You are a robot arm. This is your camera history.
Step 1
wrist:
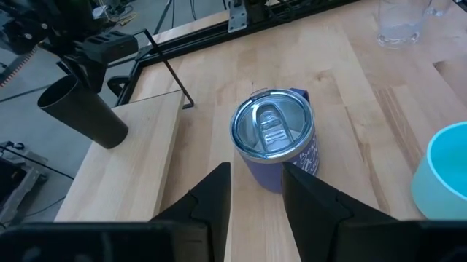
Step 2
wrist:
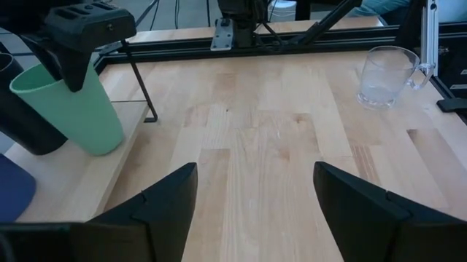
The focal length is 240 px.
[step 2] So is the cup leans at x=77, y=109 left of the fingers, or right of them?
left
